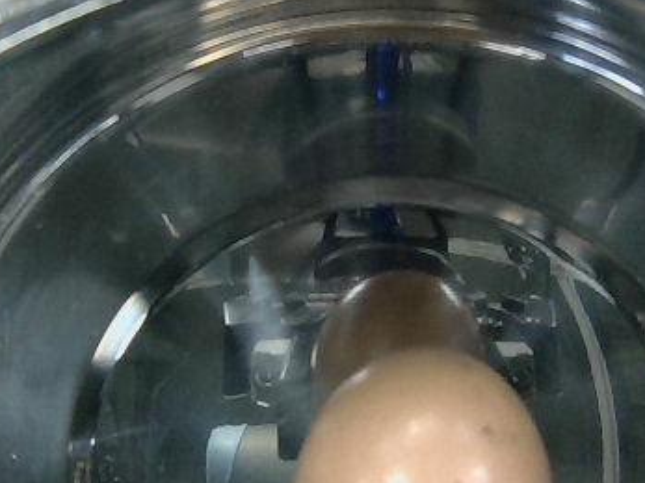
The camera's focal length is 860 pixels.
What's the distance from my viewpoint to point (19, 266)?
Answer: 6.7 inches
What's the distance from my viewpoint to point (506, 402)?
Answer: 4.9 inches
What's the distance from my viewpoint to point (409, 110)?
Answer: 6.6 inches
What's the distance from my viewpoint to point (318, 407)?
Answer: 6.0 inches
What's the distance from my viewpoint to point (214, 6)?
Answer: 5.4 inches
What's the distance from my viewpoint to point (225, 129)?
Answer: 6.6 inches
